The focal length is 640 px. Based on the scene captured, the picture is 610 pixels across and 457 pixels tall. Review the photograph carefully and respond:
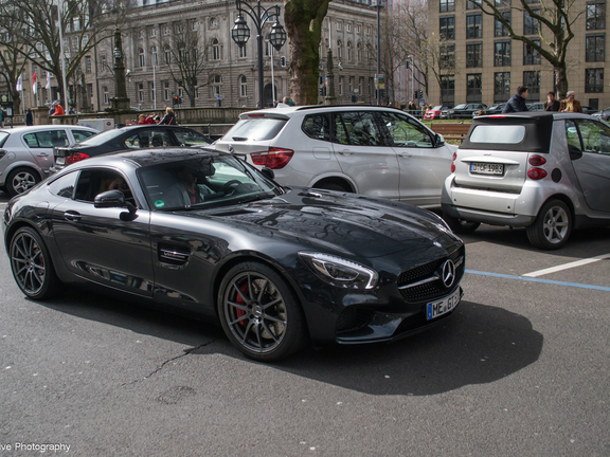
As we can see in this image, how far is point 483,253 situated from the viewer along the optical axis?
305 inches

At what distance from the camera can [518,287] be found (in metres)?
6.09

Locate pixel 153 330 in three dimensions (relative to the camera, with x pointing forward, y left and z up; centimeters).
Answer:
(507, 121, -81)

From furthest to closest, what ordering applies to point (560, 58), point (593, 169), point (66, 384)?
point (560, 58), point (593, 169), point (66, 384)

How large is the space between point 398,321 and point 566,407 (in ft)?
3.53

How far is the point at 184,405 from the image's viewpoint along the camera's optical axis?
3.70m

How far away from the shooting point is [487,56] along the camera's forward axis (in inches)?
3000

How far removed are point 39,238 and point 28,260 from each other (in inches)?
13.5

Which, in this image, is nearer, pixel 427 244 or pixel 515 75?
pixel 427 244

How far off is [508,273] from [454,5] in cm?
7490

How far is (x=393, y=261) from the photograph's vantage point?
416 cm

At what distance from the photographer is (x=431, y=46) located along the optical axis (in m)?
68.7

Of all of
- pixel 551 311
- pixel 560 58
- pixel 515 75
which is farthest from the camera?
pixel 515 75

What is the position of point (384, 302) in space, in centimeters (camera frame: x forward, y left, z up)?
(403, -50, -46)

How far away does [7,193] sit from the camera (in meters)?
15.8

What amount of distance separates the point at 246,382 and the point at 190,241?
3.69ft

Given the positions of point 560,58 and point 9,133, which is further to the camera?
point 560,58

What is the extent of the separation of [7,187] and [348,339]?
42.3 feet

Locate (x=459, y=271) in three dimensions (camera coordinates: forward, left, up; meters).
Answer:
(4.71, -1.13, -0.31)

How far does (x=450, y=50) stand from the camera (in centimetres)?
7699

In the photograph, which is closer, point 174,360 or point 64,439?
point 64,439

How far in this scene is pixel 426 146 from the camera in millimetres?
9765

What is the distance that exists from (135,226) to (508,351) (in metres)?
2.86
